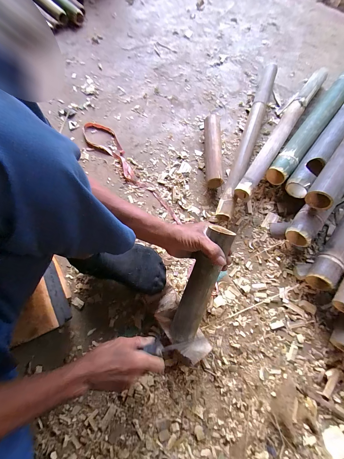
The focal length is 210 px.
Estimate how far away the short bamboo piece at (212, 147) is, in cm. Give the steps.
Edges: (210, 114), (214, 189)
True size ≈ 24.2 cm
Size in pixels = √((214 − 210)² + (189 − 114)²) = 75 px
Depth = focal length × true size ÷ size in pixels = 210 × 24.2 ÷ 75 = 67.8 cm
